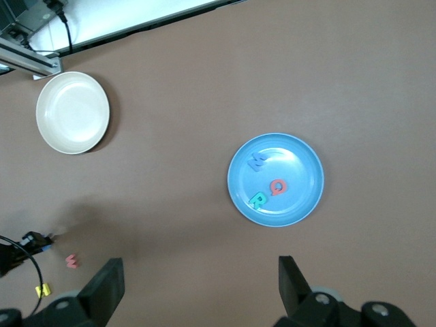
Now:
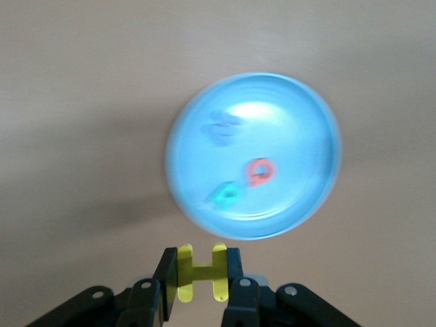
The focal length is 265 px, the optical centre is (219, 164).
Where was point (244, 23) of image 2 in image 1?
[267, 110]
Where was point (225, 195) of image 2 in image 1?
[259, 199]
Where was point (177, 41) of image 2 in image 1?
[234, 120]
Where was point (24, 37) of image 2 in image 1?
[169, 122]
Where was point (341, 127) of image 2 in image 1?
[328, 161]
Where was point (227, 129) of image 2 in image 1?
[259, 162]
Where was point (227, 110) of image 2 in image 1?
[259, 152]
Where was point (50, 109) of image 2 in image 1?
[175, 153]
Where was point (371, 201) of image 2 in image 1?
[357, 210]
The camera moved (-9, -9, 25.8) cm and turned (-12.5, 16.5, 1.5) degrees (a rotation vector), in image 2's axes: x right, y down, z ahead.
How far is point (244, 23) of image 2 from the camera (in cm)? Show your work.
Match in image 1: (267, 110)
Lens distortion: small
Without the rotation = (267, 110) rotated by (12.5, -16.5, -1.5) degrees = (188, 46)
Parallax in x = 188 - 244 = -56 px
Pixels from centre = 188 - 219 = -31 px
Depth = (focal length · move right - pixels from centre · move ahead) / parallax = (265 · (-9) - (-31) · 25.8) / (-56) = (-2385 - (-799.8)) / (-56) = -1585.2 / (-56) = 28.3 cm
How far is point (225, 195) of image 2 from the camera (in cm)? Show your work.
Match in image 1: (259, 199)
Lens distortion: small
Without the rotation = (259, 199) rotated by (12.5, -16.5, -1.5) degrees = (182, 140)
Parallax in y = 140 - 195 = -55 px
Pixels from centre = 140 - 164 = -24 px
Depth = (focal length · move down - pixels from centre · move ahead) / parallax = (265 · (-9) - (-24) · 25.8) / (-55) = (-2385 - (-619.2)) / (-55) = -1765.8 / (-55) = 32.1 cm
